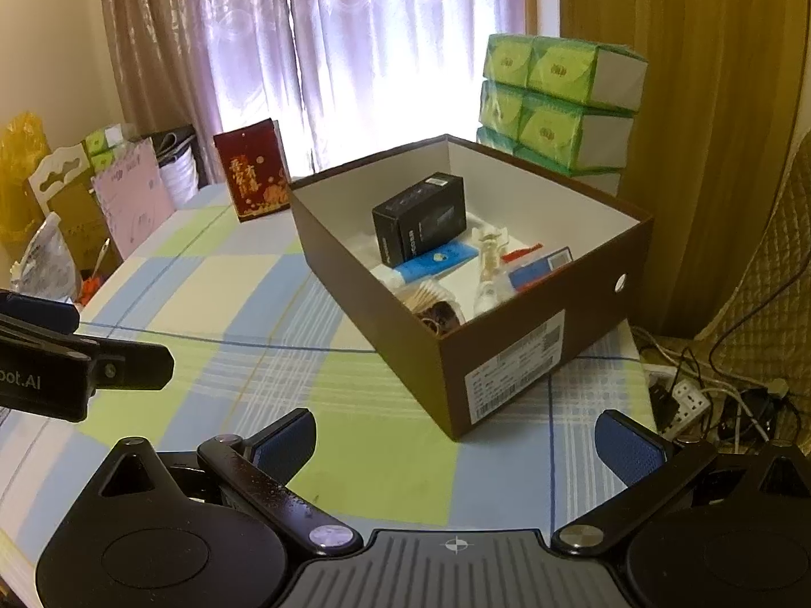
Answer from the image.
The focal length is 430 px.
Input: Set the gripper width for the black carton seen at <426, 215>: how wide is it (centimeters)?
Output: 8 cm
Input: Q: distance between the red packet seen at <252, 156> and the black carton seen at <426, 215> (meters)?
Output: 0.32 m
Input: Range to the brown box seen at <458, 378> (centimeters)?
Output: 28 cm
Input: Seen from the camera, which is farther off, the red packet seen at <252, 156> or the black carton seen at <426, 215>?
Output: The red packet
